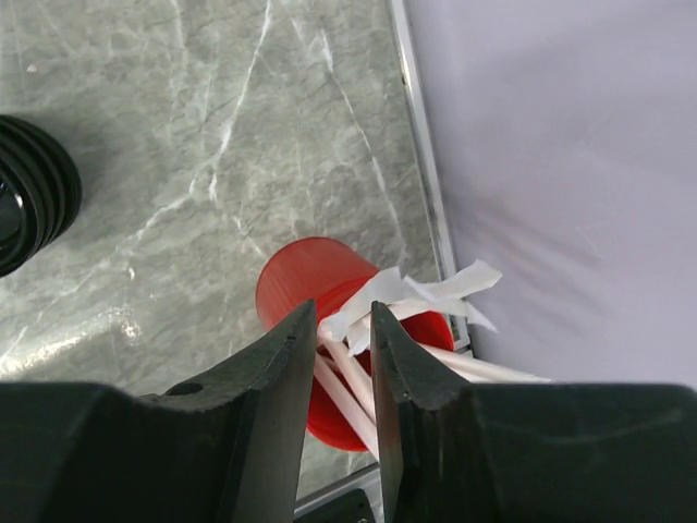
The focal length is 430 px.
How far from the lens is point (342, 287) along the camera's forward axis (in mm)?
249

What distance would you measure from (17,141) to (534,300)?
387mm

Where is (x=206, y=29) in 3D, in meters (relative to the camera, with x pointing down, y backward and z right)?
(-0.170, -0.314, -0.111)

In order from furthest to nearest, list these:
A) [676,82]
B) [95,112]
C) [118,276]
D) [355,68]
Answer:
[355,68]
[118,276]
[95,112]
[676,82]

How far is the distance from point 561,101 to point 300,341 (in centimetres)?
25.1

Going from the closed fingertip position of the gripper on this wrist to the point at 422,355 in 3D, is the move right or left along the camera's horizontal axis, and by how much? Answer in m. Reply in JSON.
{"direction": "right", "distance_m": 0.020}

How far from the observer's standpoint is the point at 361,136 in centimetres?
37.4

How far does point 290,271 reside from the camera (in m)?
0.322

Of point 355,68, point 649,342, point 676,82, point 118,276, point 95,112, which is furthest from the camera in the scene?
point 355,68

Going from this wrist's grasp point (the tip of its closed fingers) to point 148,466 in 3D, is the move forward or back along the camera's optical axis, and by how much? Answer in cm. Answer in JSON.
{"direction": "back", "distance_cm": 10.7}

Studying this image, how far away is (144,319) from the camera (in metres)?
0.346

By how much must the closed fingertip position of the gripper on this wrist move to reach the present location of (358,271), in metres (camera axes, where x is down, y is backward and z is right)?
(-0.011, -0.120, 0.007)

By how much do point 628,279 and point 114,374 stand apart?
1.281ft

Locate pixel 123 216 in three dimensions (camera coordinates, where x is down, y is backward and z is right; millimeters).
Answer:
(-33, -324, -177)

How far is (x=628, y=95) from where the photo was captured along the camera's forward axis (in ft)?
0.759

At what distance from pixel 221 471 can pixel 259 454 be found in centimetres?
1.5

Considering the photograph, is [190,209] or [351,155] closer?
[190,209]

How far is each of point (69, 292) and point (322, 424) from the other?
22.2 centimetres

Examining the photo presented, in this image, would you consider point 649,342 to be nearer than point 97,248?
Yes

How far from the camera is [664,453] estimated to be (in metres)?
0.030

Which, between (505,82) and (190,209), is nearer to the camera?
(505,82)

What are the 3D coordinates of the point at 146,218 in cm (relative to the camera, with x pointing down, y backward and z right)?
(-3.2, -33.0, -16.3)

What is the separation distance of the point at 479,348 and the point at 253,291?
28.2 centimetres

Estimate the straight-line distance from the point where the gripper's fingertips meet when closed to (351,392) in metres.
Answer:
0.119

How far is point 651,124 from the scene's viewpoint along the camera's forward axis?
0.226 m

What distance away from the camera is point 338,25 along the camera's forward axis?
0.346m

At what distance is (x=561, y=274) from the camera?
0.333 metres
